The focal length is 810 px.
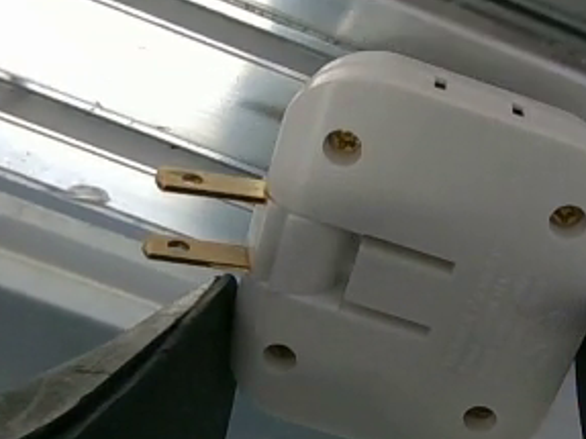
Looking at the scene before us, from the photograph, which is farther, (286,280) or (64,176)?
(64,176)

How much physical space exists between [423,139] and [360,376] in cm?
4.4

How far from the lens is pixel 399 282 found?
12.9cm

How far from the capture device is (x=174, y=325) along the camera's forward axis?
4.86 inches

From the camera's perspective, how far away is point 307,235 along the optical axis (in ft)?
0.425

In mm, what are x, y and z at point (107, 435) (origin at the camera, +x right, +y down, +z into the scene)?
(-20, 24, 95)

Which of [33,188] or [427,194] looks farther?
[33,188]

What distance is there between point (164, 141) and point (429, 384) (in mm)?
67

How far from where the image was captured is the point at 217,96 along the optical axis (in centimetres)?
14.9

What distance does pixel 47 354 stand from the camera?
0.190 metres

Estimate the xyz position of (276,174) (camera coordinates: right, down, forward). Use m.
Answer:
(-0.002, -0.007, 0.128)

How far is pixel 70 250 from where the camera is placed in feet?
0.569

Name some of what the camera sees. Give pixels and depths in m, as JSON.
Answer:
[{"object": "white plug", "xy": [440, 227], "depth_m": 0.124}]

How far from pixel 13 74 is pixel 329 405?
0.083m

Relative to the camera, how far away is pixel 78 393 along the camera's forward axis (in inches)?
3.85

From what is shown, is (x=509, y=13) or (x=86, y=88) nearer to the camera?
(x=509, y=13)

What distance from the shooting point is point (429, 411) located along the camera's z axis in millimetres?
138

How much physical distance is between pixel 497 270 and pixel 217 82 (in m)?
0.060
